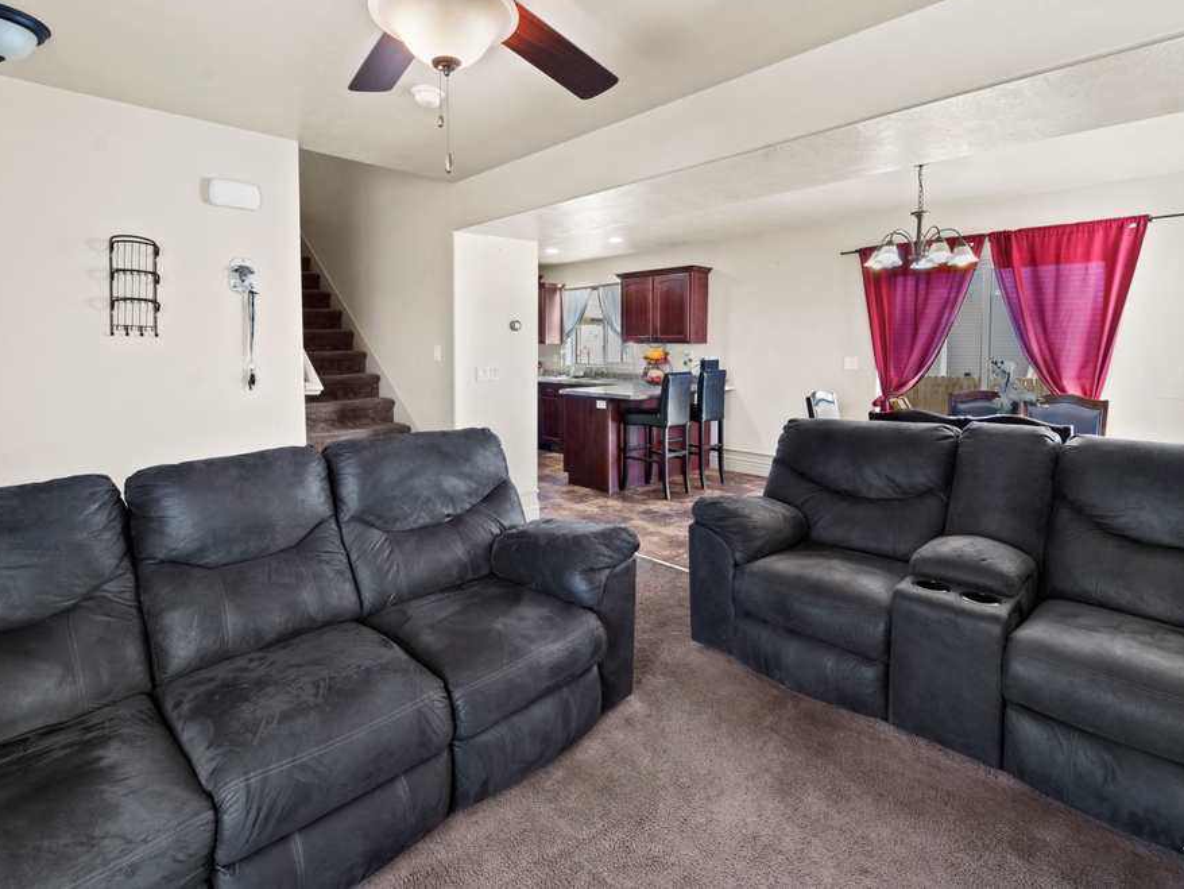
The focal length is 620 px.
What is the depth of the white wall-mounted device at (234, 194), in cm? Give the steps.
Opposite edges: (206, 191), (261, 197)
True span ≈ 30.9 cm
Span in pixels = √((261 - 206)² + (197 - 191)²) = 55 px
Depth = focal length × true span / span in pixels = 620 × 30.9 / 55 = 348.3 cm
